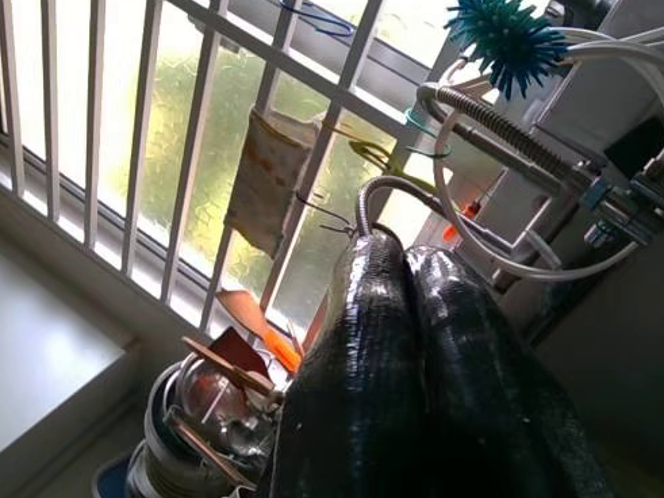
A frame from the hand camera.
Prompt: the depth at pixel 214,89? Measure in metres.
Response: About 0.827 m.

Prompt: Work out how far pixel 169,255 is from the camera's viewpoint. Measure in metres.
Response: Roughly 1.074 m.

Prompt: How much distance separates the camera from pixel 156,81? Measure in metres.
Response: 0.904 m, roughly.

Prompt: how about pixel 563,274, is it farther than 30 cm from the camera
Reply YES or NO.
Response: YES

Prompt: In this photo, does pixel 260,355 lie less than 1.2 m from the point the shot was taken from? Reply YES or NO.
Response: YES

